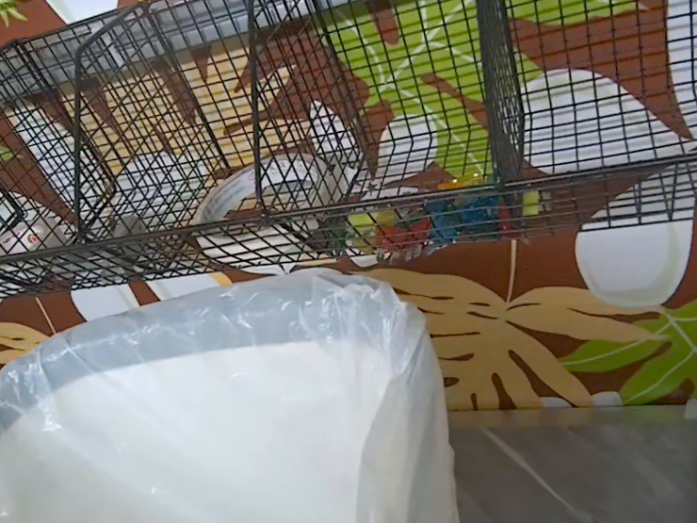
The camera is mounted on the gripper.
the spot at x=208, y=61 distance from viewpoint = 46.0 cm.
the spot at x=372, y=369 camera depth = 27.4 cm.
camera proximity the spot at x=475, y=474 vs the spot at x=344, y=110 = The spot at x=344, y=110.
depth reading for the spot at x=607, y=446 = 51.7 cm.
the spot at x=695, y=319 range from camera = 49.0 cm.
camera range to the spot at x=222, y=47 = 44.9 cm.
